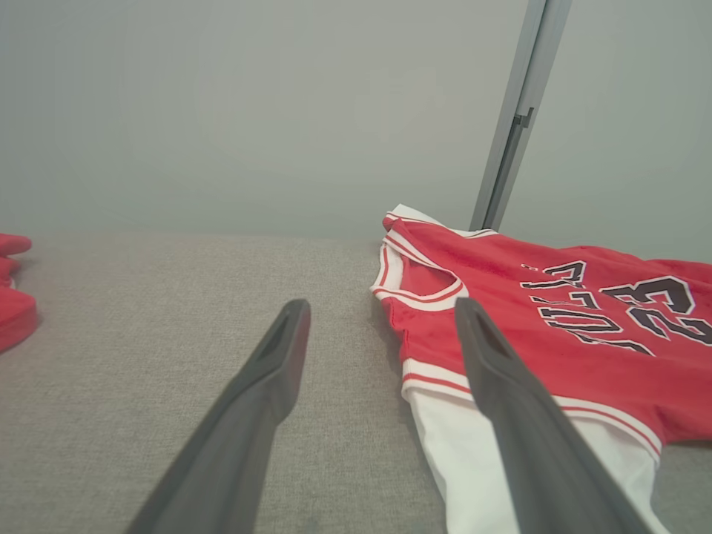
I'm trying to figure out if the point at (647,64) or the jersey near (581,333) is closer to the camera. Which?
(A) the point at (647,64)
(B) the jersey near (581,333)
(B) the jersey near (581,333)
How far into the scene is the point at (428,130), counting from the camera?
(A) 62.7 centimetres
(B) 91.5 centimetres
(A) 62.7 centimetres
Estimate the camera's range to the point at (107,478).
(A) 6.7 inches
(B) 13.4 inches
(A) 6.7 inches
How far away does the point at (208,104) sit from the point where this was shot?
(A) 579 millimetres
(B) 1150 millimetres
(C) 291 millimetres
(A) 579 millimetres
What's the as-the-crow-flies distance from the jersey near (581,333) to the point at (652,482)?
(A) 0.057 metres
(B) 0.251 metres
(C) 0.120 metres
(C) 0.120 metres
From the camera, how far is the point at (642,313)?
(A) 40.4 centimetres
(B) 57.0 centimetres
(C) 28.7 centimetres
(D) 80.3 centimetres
(C) 28.7 centimetres
